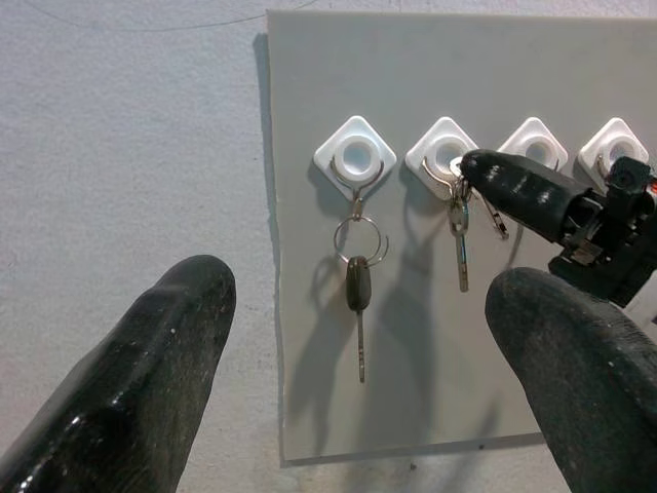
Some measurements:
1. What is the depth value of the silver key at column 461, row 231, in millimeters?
About 264 millimeters.
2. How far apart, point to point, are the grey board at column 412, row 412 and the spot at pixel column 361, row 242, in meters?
About 0.120 meters.
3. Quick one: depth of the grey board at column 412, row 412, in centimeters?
About 28.0 centimeters.
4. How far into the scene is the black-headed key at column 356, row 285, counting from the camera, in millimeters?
About 238 millimeters.
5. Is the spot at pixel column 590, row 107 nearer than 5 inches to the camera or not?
No.
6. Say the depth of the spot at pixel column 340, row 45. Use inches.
About 9.7 inches.
